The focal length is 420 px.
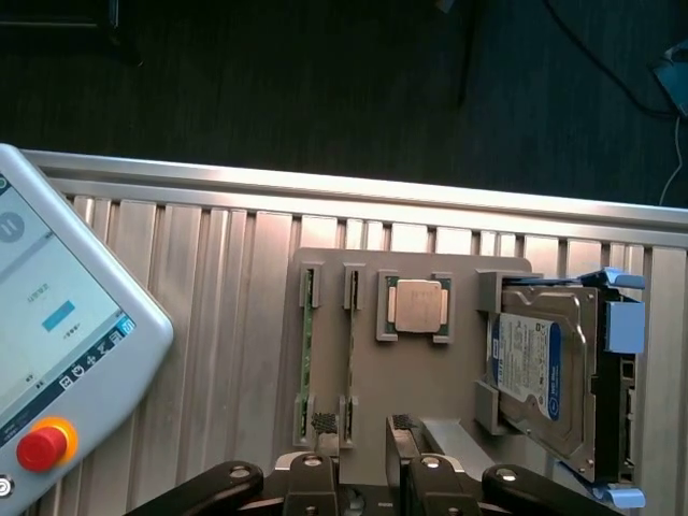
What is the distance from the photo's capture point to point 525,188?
48.85 inches

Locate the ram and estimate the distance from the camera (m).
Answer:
[306,355], 0.339 m

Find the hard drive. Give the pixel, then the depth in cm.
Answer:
(531, 372), 27.6 cm

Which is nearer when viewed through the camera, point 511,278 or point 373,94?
point 511,278

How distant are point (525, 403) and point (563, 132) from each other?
122.1 centimetres

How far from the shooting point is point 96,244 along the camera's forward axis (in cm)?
32.4

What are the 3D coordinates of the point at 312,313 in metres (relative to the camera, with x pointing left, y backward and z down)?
(0.026, -0.357, 0.042)

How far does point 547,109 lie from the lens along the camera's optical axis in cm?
126.7

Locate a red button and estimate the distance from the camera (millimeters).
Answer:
[44, 445], 299 millimeters

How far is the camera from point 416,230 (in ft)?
1.22

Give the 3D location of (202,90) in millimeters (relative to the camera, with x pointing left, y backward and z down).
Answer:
(406, -1216, -498)

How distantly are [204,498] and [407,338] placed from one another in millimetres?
285

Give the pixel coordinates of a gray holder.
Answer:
(430,398)

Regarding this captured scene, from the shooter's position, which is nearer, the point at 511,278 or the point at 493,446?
the point at 511,278

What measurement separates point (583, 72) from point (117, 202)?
1414 millimetres

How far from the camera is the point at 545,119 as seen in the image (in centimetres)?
126.3

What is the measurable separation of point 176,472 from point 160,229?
208 millimetres

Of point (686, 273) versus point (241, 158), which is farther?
point (241, 158)

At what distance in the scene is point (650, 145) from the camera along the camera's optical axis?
127.7cm

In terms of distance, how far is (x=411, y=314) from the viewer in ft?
1.14

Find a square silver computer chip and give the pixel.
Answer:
(417, 307)

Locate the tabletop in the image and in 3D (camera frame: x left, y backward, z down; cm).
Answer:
(203, 323), at (11.9, -36.2, 5.1)

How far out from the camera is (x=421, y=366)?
0.36m
